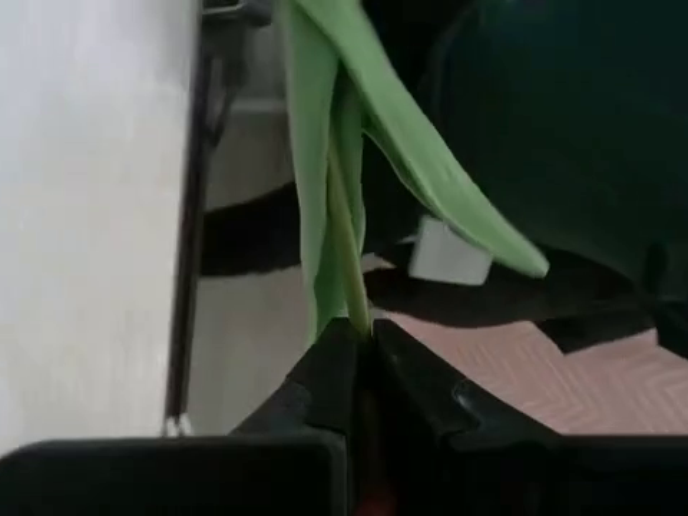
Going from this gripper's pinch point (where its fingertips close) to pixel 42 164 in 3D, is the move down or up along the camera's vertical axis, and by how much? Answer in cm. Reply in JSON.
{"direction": "up", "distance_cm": 7.3}

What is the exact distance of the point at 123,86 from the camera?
0.27 m

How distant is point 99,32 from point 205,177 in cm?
11.0

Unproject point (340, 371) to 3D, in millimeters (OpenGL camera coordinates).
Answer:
(-1, -19, -77)

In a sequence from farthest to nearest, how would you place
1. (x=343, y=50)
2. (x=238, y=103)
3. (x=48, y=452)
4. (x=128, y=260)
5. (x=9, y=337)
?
(x=238, y=103), (x=128, y=260), (x=9, y=337), (x=343, y=50), (x=48, y=452)

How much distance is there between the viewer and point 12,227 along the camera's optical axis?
24.7 centimetres

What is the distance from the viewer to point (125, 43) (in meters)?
0.27

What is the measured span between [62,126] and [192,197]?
9.5 centimetres

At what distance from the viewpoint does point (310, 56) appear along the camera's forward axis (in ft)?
0.35

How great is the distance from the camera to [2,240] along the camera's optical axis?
9.65 inches

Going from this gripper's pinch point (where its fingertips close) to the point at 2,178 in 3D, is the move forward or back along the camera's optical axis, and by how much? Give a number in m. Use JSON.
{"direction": "forward", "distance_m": 0.129}

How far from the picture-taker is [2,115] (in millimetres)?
232

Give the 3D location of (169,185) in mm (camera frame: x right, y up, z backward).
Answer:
(-120, 49, -312)

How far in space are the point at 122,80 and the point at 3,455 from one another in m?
0.24

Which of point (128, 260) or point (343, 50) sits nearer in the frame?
point (343, 50)

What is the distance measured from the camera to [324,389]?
0.07 metres

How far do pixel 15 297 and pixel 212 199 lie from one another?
0.14 meters

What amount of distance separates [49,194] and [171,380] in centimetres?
16.6

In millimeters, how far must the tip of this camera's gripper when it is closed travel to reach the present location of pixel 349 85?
60

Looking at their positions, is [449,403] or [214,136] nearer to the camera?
[449,403]

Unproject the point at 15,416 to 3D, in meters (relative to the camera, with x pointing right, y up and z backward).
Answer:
(-0.203, -0.097, -0.272)

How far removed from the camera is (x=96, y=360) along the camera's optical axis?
11.94 inches

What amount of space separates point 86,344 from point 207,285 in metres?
0.10

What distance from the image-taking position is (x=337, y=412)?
64mm

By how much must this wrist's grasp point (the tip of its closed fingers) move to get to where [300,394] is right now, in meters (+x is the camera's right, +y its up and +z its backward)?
(-0.011, 0.000, 0.041)

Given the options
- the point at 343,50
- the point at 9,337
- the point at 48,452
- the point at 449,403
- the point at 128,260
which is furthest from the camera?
the point at 128,260
